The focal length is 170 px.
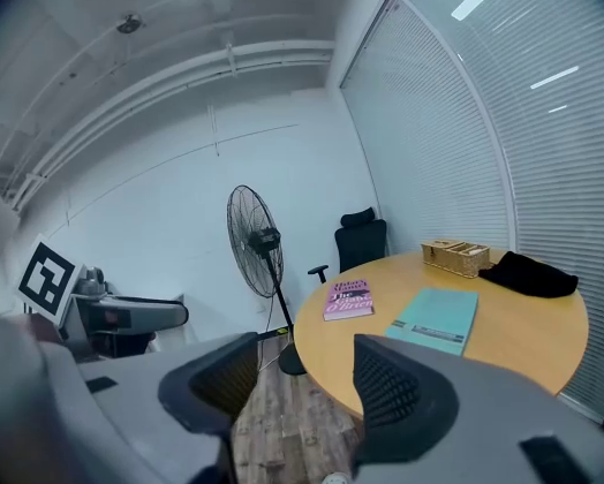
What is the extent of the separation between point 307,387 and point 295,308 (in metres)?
0.795

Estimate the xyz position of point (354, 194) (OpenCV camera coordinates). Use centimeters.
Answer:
(51.9, -47.7, 165.4)

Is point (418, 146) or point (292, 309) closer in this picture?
point (418, 146)

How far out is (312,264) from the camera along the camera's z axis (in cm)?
168.6

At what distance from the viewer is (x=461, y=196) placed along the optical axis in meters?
0.692

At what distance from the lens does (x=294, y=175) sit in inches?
63.19

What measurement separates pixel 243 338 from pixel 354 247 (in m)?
1.533

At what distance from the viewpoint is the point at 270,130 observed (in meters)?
1.555

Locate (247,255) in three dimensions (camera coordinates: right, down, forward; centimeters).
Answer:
(-36.5, 8.8, 113.3)

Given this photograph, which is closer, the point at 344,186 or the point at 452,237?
the point at 452,237

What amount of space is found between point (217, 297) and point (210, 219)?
0.756 m

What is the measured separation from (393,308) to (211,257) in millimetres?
1559

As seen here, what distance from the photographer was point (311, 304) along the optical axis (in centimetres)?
66.6

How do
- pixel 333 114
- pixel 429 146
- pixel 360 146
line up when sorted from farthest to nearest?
1. pixel 333 114
2. pixel 360 146
3. pixel 429 146

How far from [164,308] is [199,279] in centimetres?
164.4

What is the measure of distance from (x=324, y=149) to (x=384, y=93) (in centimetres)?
77.0

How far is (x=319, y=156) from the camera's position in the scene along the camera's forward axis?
63.50 inches

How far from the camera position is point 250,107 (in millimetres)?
1516

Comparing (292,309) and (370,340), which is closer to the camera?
(370,340)

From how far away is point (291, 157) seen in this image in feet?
5.219

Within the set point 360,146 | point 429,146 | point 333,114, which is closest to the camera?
point 429,146

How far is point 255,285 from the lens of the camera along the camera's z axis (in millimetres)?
1173

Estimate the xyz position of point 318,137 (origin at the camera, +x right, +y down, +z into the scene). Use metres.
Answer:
(0.163, -1.056, 1.603)
